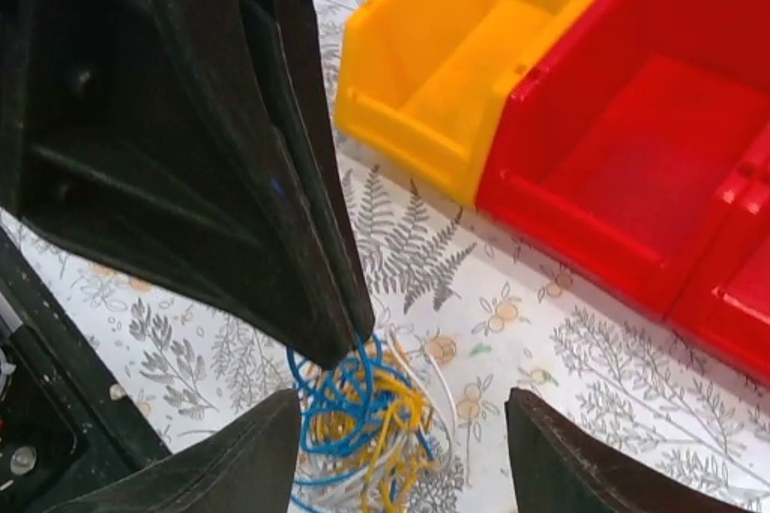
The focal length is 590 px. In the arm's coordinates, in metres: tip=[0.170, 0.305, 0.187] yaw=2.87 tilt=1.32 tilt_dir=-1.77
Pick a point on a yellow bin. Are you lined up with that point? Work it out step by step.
Yellow bin: pixel (452, 68)
Going straight down, the gripper lands at: (495, 504)
Offset right in the picture ≈ -0.010 m
Offset up in the picture ≈ 0.296 m
Picture right, in the arm's axes = (cos(yaw), sin(yaw)) = (cos(2.87), sin(2.87)) = (-0.963, 0.268)
Picture up, in the arm's axes = (-sin(yaw), cos(yaw)) = (-0.268, -0.963)
Move = offset right × picture right + offset up × picture up = -0.010 × (-0.963, 0.268) + 0.296 × (-0.268, -0.963) = (-0.070, -0.288) m
Target = tip + move = (0.170, 0.305) + (-0.070, -0.288) = (0.100, 0.017) m
Distance to move = √((-0.070)² + (-0.288)²) = 0.296 m
Lined up (within 0.02 m)? 0.296 ≥ 0.02, so no
